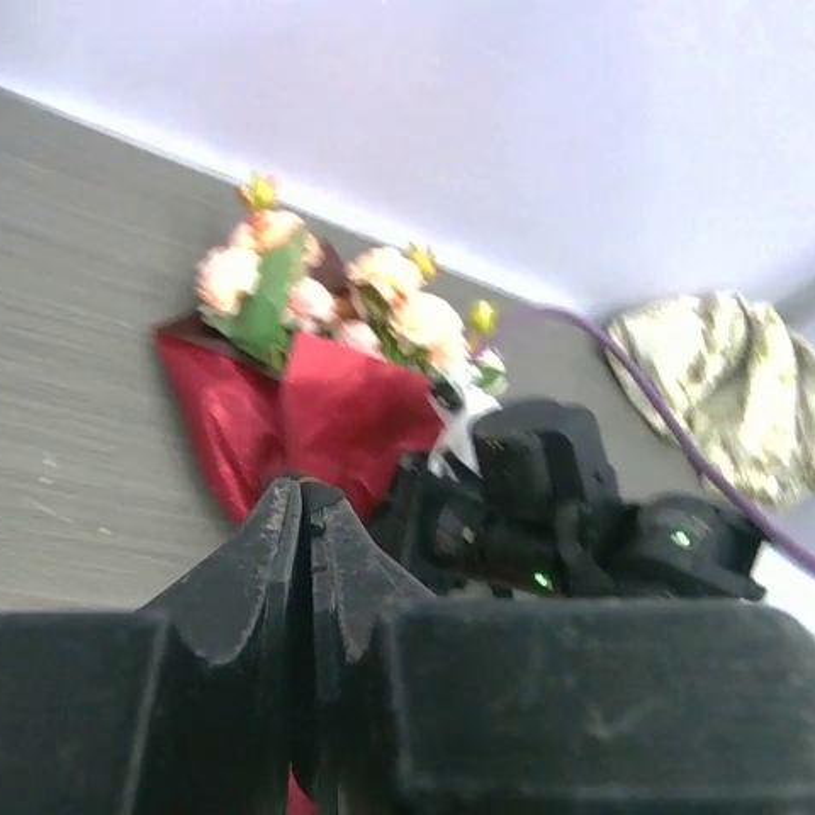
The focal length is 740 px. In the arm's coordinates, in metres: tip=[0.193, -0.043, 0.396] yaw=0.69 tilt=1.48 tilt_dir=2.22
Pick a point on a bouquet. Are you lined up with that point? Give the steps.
Bouquet: pixel (316, 343)
Spot straight below the gripper: (7, 766)
Error right in the picture ~ 0.150 m
Error up in the picture ~ 0.301 m
Picture right, in the arm's axes = (cos(yaw), sin(yaw)) = (cos(0.69), sin(0.69)) = (0.771, 0.637)
Picture up, in the arm's axes = (-sin(yaw), cos(yaw)) = (-0.637, 0.771)
Move = error right * picture right + error up * picture up = 0.150 * (0.771, 0.637) + 0.301 * (-0.637, 0.771) = (-0.076, 0.328) m
New position = tip + move = (0.193, -0.043) + (-0.076, 0.328) = (0.117, 0.285) m
Length of the move = sqrt((-0.076)**2 + 0.328**2) = 0.337 m
Lined up (within 0.02 m)? 0.337 >= 0.02, so no
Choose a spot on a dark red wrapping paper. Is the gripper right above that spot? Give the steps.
Dark red wrapping paper: pixel (321, 420)
Spot straight below the gripper: (7, 766)
Error right in the picture ~ 0.170 m
Error up in the picture ~ 0.253 m
Picture right, in the arm's axes = (cos(yaw), sin(yaw)) = (cos(0.69), sin(0.69)) = (0.771, 0.637)
Picture up, in the arm's axes = (-sin(yaw), cos(yaw)) = (-0.637, 0.771)
Move = error right * picture right + error up * picture up = 0.170 * (0.771, 0.637) + 0.253 * (-0.637, 0.771) = (-0.030, 0.303) m
New position = tip + move = (0.193, -0.043) + (-0.030, 0.303) = (0.163, 0.260) m
Length of the move = sqrt((-0.030)**2 + 0.303**2) = 0.304 m
Lined up (within 0.02 m)? 0.304 >= 0.02, so no
